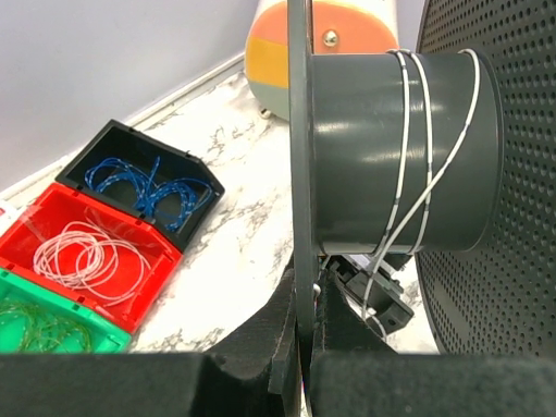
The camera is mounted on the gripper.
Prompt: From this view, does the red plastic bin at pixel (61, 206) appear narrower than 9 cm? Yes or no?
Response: No

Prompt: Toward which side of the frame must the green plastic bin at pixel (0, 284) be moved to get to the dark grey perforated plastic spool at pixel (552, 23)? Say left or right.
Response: Right

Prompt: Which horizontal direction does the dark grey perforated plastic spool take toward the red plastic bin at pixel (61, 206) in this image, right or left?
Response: Left

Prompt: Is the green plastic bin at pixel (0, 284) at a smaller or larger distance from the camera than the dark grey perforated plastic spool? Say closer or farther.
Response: Farther

